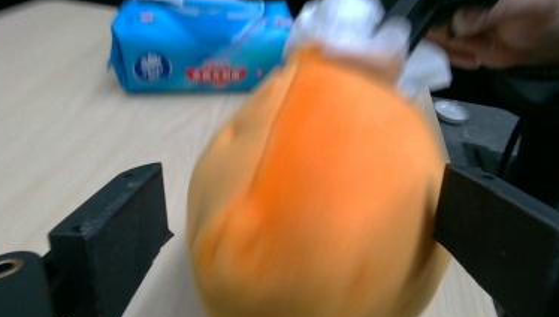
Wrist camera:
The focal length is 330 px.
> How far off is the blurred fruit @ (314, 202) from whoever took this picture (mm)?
roughly 93 millimeters
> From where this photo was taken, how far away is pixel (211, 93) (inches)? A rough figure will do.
roughly 14 inches
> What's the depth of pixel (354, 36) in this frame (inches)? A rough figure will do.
roughly 5 inches
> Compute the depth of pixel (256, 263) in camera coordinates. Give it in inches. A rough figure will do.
roughly 3 inches
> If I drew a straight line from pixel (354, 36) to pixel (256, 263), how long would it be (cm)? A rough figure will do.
roughly 10 centimeters
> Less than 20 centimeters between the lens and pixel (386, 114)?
yes
